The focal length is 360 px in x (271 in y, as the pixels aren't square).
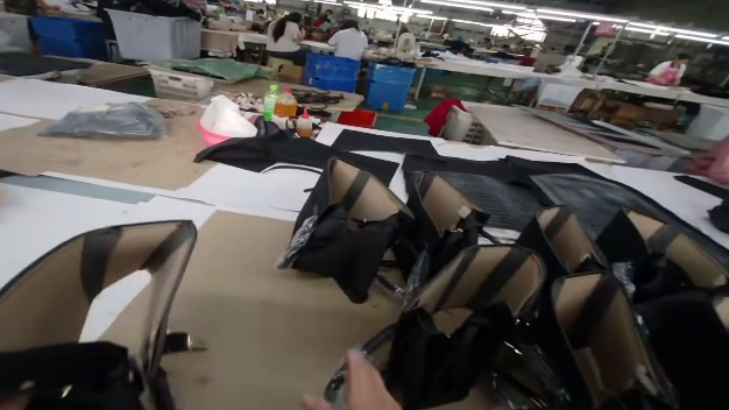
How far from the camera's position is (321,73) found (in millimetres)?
3778

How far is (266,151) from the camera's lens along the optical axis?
1168 mm

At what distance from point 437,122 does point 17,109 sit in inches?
97.69

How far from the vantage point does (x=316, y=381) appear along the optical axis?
546 mm

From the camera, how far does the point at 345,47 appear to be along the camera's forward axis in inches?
176.84

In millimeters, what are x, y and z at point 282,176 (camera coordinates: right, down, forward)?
(-258, -122, 1108)

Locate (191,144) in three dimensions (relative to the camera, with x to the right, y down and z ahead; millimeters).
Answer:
(-606, -281, 1197)

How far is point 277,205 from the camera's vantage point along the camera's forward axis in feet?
3.110

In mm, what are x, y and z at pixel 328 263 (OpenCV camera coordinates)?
(-63, 129, 646)

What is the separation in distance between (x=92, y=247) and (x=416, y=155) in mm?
1231

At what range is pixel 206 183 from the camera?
0.985m

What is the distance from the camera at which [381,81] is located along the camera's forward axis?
4056 mm

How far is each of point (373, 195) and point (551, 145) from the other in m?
1.534

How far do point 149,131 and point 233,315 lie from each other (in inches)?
38.38

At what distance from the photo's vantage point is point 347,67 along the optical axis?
12.994 feet

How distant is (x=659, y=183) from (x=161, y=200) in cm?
205.1

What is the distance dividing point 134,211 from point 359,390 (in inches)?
27.84

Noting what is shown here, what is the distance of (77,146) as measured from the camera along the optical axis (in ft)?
3.510
